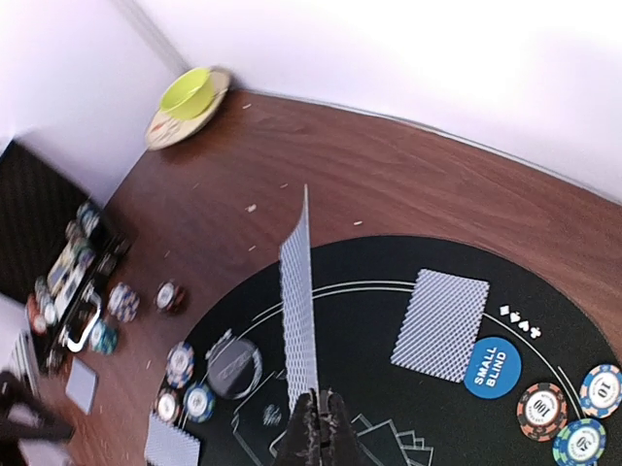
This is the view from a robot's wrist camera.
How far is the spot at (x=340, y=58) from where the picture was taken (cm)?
35.2 cm
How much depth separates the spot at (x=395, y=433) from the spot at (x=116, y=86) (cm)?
32.2 cm
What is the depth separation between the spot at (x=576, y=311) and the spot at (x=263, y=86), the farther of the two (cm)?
31.8 cm
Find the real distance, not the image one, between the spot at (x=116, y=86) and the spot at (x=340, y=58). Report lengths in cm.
48.5 cm
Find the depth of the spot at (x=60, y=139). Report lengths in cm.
50.0 cm
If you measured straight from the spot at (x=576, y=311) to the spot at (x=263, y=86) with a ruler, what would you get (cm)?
53.6 cm
